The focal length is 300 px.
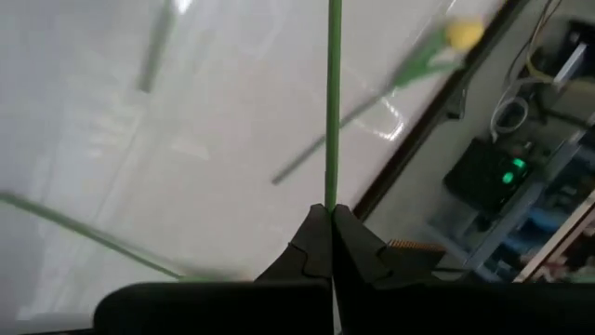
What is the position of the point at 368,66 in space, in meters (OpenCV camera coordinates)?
(0.073, -0.113, 0.328)

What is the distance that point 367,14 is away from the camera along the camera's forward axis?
0.960ft

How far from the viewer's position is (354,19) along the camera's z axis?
28.7 cm

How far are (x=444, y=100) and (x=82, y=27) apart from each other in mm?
421

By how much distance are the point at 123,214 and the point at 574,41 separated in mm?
3668

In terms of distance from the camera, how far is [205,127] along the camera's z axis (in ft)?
0.861

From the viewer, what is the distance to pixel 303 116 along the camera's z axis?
1.036 ft

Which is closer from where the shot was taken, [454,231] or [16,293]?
[16,293]

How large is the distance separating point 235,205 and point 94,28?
0.653 ft

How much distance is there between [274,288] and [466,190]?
8.989 feet

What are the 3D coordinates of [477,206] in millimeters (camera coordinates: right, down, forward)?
(1377, 281, 2343)

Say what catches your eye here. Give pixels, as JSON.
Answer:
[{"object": "thin green stem", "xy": [332, 190]}]

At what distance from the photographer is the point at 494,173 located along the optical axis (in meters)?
2.357

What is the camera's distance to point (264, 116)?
0.949 feet

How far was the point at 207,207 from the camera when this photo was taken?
31.0 cm

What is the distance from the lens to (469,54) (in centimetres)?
41.6

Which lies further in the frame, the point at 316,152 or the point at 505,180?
the point at 505,180

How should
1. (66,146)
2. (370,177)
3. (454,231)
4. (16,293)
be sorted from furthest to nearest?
(454,231), (370,177), (16,293), (66,146)
